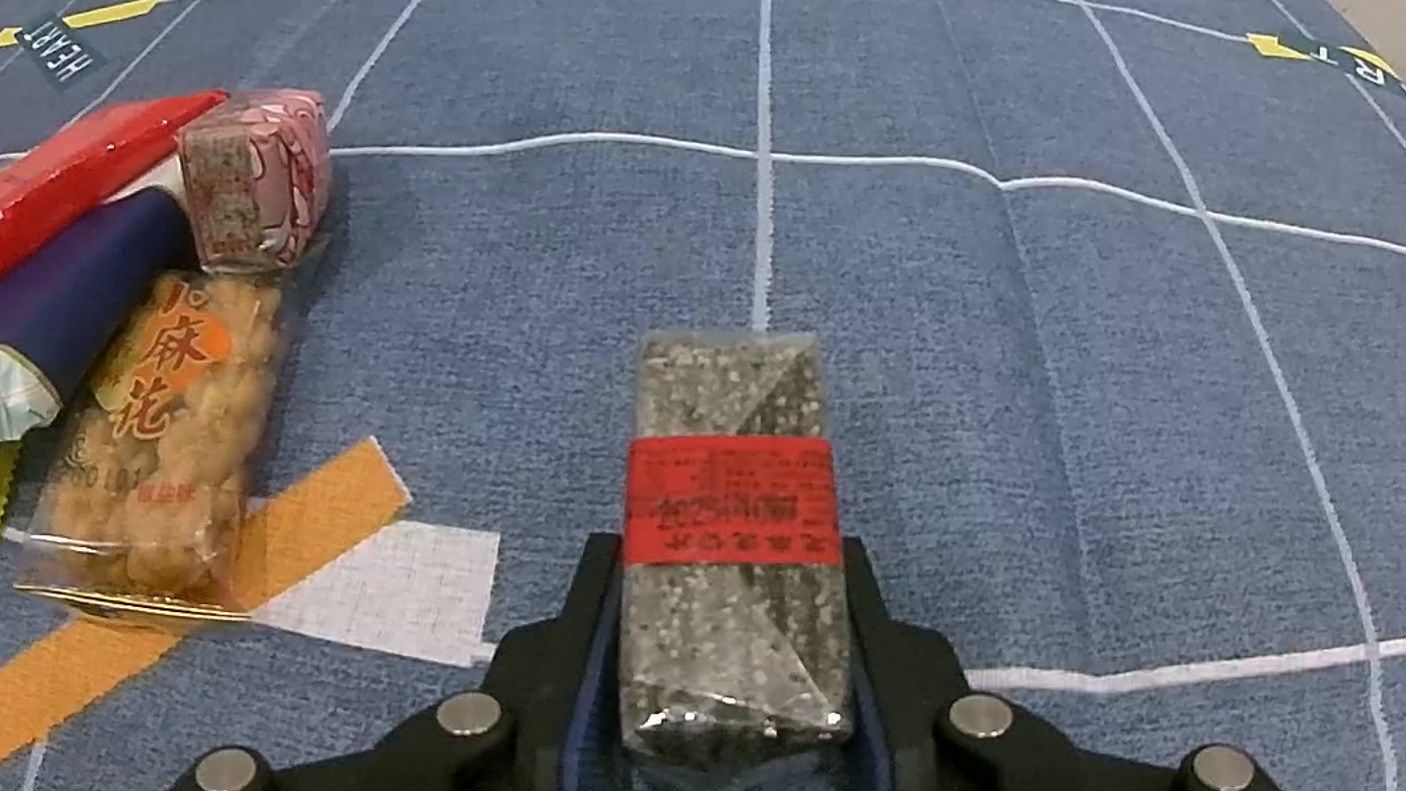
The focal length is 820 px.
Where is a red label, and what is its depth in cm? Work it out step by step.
Location: (703, 496)
Edge pixels: (626, 499), (835, 500)
Apparent size = sqrt((835 - 626)^2 + (500 - 499)^2) = 209 px
True size ≈ 2.6 cm
Depth = focal length * true size / apparent size = 820 * 2.6 / 209 = 10.2 cm
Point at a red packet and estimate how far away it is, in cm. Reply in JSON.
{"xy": [127, 149], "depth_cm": 15.5}
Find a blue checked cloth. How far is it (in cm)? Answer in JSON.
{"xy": [1225, 412], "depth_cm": 15.0}
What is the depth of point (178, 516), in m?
0.113
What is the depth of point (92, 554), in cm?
10.7
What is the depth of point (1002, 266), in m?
0.176
